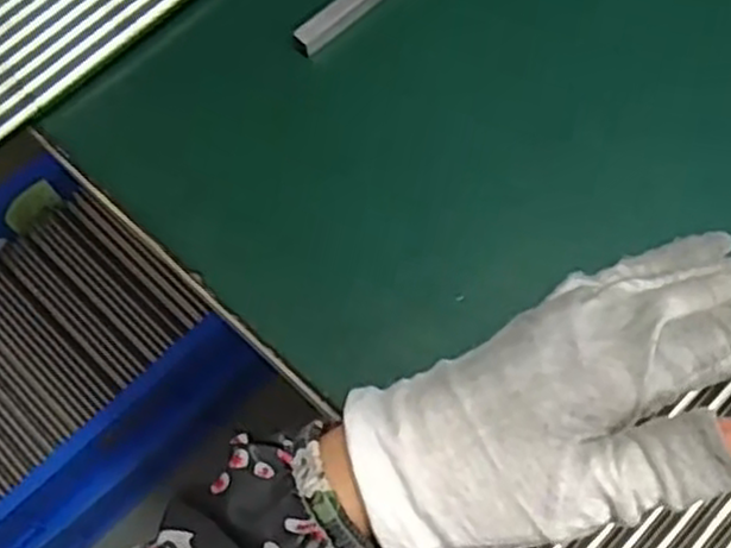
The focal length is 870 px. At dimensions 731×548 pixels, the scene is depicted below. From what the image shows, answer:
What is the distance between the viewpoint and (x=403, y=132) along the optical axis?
0.355 meters

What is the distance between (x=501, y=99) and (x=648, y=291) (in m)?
0.130

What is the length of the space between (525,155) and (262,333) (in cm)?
12.5

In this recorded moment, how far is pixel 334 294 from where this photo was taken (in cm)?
32.4

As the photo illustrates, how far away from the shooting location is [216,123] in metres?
0.354

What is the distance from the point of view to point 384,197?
34.4cm

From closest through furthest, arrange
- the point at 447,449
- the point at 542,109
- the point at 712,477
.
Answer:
the point at 712,477, the point at 447,449, the point at 542,109

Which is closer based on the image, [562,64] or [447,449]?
[447,449]

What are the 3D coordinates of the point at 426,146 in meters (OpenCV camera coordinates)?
(0.026, -0.050, 0.352)

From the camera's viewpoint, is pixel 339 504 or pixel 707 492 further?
pixel 339 504

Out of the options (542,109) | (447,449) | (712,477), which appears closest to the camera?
(712,477)

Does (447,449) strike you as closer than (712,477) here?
No

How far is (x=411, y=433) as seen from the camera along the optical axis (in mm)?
236

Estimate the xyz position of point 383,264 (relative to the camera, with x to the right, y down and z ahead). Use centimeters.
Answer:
(0.8, -0.3, 33.2)

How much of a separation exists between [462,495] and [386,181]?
155mm

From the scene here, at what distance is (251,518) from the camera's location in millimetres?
234

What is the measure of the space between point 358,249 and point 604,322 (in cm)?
11.9

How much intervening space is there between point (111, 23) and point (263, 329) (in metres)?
0.154

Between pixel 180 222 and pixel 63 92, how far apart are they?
7.7 cm

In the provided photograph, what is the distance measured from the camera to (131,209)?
0.344m

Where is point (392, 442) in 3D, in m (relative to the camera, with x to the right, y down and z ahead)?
(0.008, 0.046, 0.236)

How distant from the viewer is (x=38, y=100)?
0.361 meters

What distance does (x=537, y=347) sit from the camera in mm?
240
